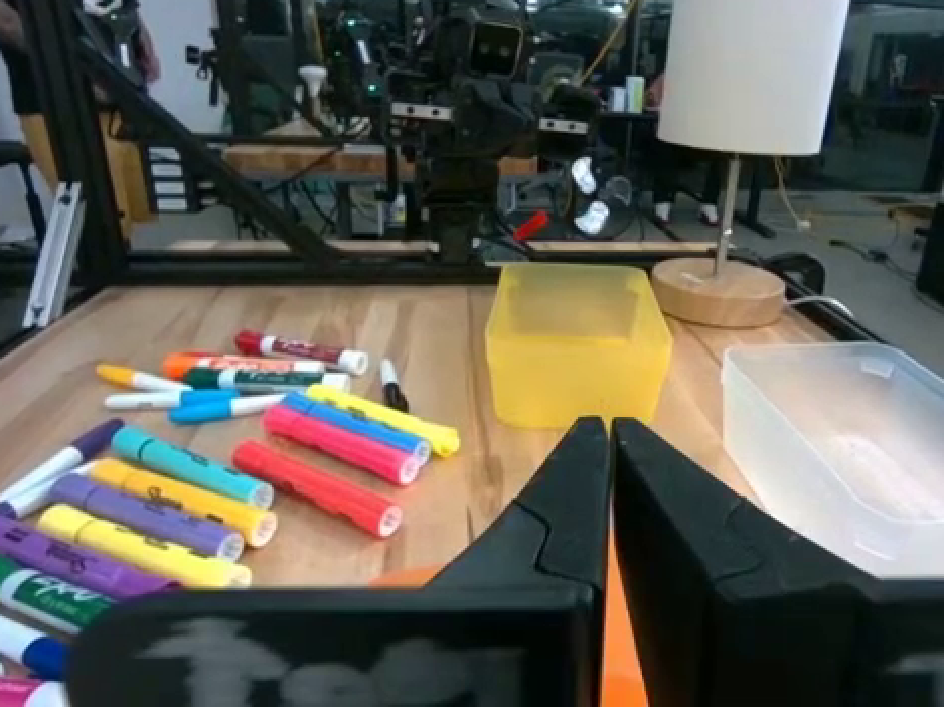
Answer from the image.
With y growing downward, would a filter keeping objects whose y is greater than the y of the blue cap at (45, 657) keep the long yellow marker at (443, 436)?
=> No.
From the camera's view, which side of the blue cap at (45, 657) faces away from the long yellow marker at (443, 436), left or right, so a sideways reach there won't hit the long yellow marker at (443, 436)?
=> Left.
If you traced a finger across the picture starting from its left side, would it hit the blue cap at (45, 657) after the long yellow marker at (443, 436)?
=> No.
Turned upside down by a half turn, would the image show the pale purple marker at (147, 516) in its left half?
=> No.
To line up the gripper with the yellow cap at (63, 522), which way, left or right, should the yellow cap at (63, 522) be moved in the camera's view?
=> Right.
